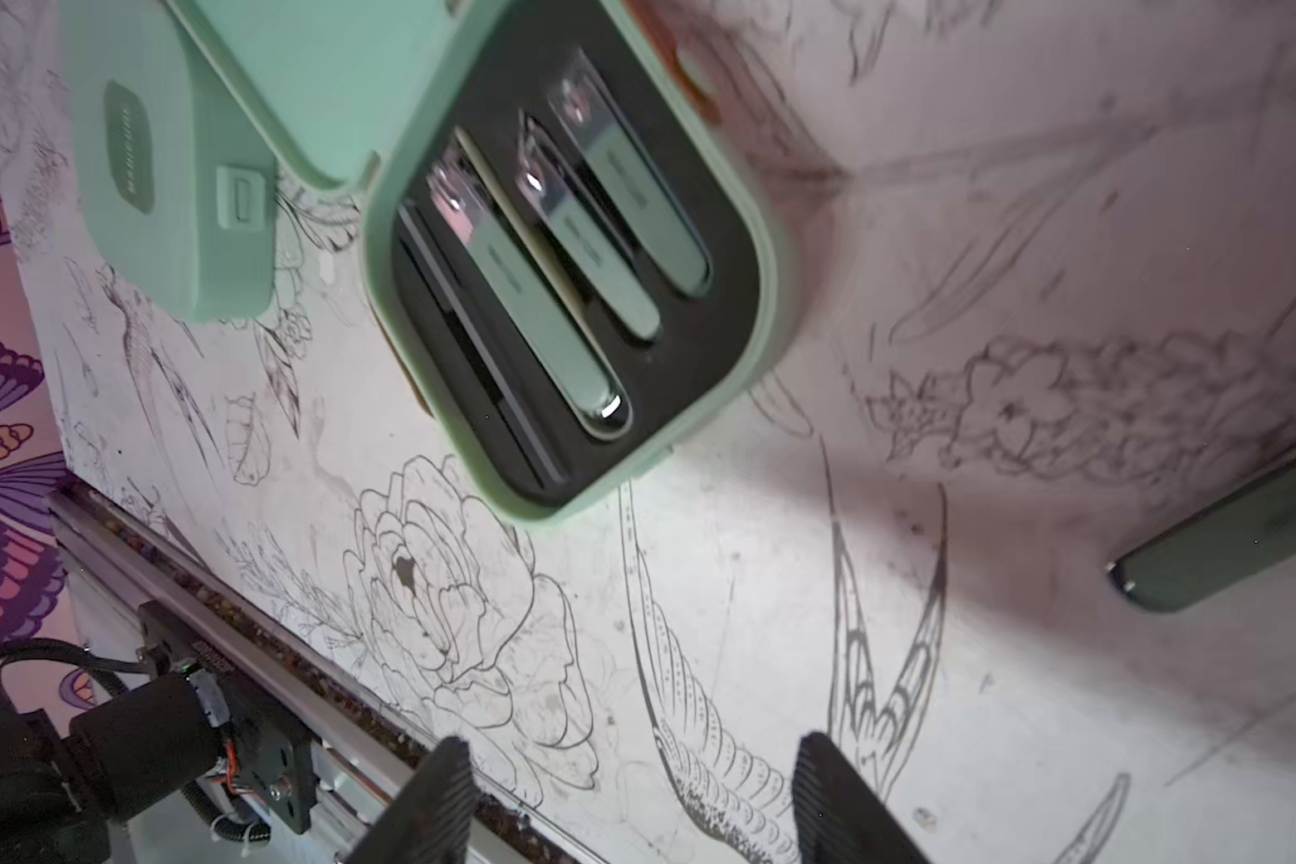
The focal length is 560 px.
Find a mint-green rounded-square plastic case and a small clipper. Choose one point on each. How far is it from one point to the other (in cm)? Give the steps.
Mint-green rounded-square plastic case: pixel (343, 48), depth ~ 16.4 cm
Small clipper: pixel (581, 100), depth ~ 12.7 cm
Offset across the image ~ 8.1 cm
Depth offset = 16.4 - 12.7 = 3.7 cm
Straight-line distance = sqrt(offset across the image**2 + depth offset**2) = sqrt(8.1**2 + 3.7**2) = 8.9 cm
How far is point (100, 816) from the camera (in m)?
0.29
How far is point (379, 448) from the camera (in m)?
0.22
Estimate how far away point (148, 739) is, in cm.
32.0
